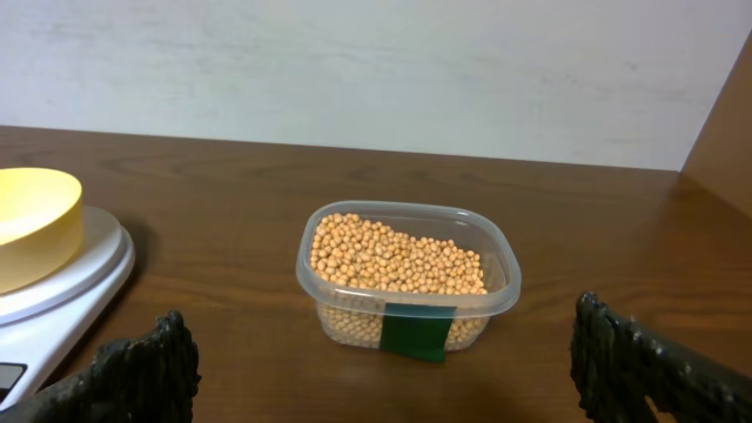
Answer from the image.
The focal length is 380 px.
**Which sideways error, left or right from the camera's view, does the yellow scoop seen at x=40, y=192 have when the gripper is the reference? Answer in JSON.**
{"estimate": "left"}

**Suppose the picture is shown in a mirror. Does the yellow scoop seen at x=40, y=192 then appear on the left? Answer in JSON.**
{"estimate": "no"}

